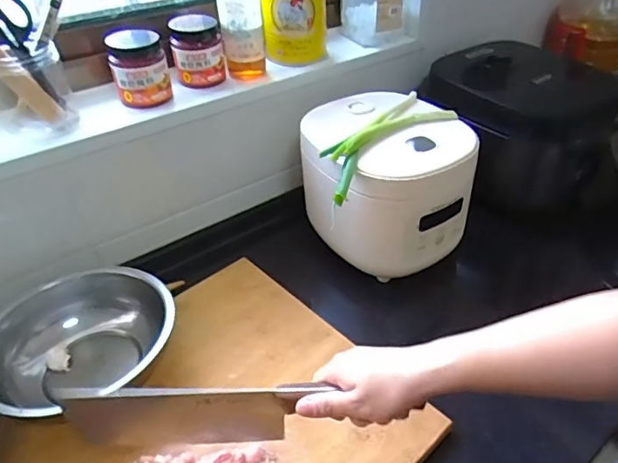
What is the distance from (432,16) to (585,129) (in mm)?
584

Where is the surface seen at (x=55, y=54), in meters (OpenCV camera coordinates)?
(-0.304, -0.216, 0.656)

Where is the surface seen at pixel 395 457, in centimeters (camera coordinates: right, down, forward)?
(9.0, 23.3, 52.9)

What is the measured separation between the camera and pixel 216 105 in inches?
28.32

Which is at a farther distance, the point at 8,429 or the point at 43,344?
the point at 43,344

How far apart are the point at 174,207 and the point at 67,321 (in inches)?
8.86

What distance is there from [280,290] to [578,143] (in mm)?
524

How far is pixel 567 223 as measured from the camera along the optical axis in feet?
2.83

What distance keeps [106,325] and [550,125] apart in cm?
68.1

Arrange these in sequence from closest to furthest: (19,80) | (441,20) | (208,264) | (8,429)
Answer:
(8,429), (19,80), (208,264), (441,20)

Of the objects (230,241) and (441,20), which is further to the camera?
(441,20)

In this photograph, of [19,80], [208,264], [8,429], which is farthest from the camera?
[208,264]

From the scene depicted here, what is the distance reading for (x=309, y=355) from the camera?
2.098ft

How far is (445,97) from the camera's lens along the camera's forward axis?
2.524 feet

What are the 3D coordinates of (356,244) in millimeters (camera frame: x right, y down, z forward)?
(67, 18, 697)

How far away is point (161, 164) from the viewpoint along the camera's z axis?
0.75 metres

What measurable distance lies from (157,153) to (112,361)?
0.921ft

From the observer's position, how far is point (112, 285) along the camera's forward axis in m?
0.67

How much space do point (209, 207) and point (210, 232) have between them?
0.05 metres

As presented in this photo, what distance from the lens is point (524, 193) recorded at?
836 millimetres

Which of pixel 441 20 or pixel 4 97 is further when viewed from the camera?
pixel 441 20

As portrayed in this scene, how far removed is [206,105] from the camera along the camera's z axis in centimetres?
71.9

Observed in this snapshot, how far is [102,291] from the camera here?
666mm
